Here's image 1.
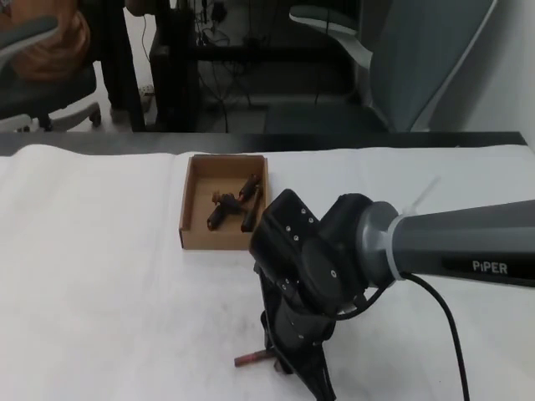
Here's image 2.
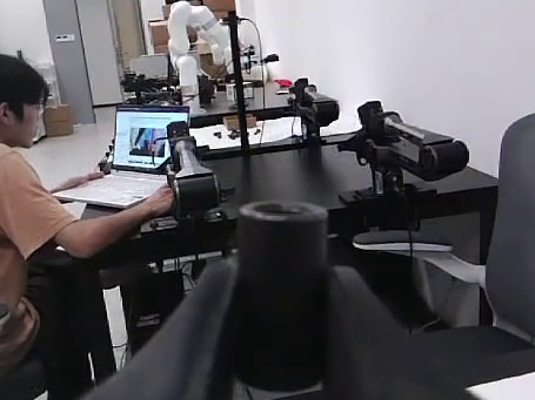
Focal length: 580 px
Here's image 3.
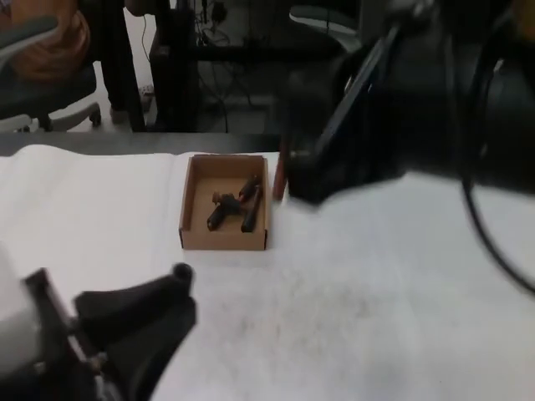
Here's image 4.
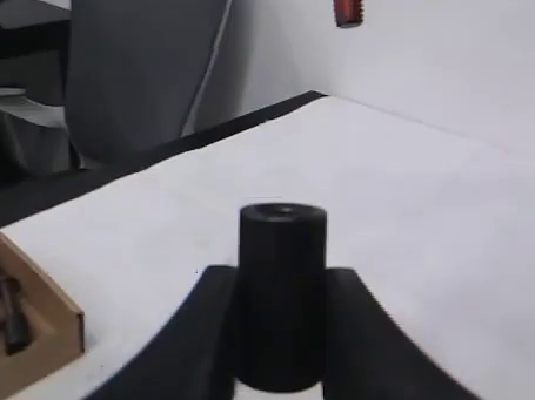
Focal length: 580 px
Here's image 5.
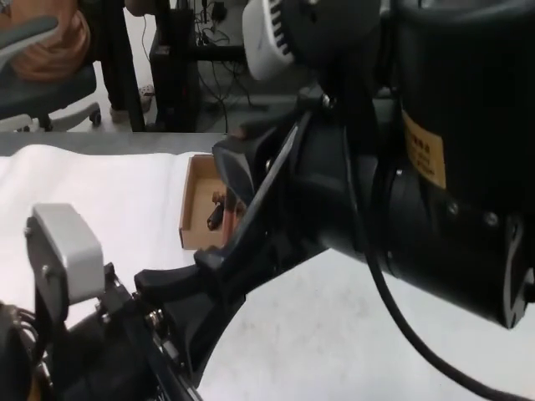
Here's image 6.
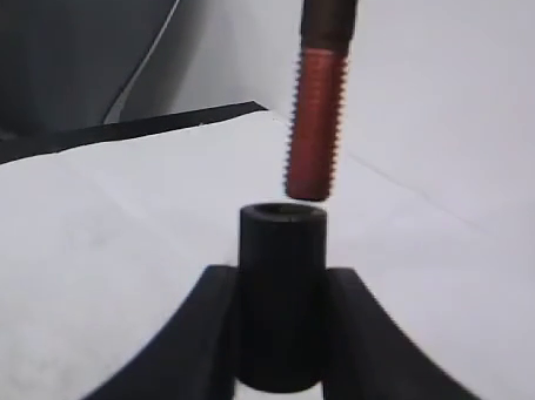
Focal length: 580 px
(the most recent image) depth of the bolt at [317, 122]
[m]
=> 0.10 meters.
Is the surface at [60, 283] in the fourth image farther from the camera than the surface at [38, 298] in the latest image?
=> Yes.
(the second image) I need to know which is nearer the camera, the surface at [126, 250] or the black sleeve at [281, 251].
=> The black sleeve at [281, 251].
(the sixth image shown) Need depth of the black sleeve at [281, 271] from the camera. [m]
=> 0.11 meters.
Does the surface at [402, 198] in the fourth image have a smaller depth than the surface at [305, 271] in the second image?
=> No.
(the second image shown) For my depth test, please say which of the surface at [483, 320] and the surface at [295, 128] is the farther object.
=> The surface at [295, 128].
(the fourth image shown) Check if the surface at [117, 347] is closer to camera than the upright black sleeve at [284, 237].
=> No.
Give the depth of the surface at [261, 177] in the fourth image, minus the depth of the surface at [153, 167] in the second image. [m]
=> -1.22 meters.
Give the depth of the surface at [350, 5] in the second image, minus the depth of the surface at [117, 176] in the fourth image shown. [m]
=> 1.73 meters.
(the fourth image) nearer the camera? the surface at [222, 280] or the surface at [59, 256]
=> The surface at [222, 280].
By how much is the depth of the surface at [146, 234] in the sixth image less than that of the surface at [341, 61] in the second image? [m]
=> 2.11 meters.
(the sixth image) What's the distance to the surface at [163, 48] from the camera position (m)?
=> 1.06 meters.
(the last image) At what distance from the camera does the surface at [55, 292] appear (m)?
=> 0.47 meters.
